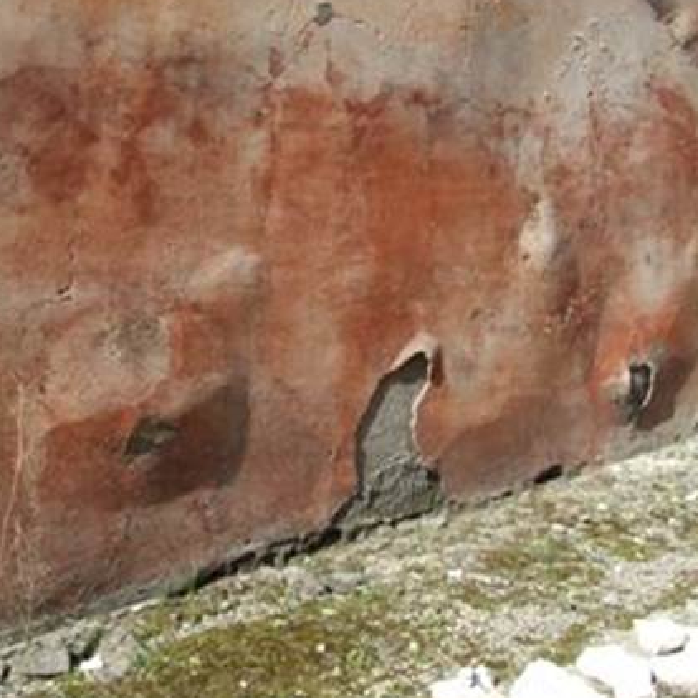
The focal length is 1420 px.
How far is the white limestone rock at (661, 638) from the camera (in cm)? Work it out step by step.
Edge pixels: (632, 635), (690, 635)
True size ≈ 9.0 cm
Size in pixels = 690 - 632 = 58 px
Distance from the camera = focal length × true size / size in pixels = 1420 × 9.0 / 58 = 220.3 cm
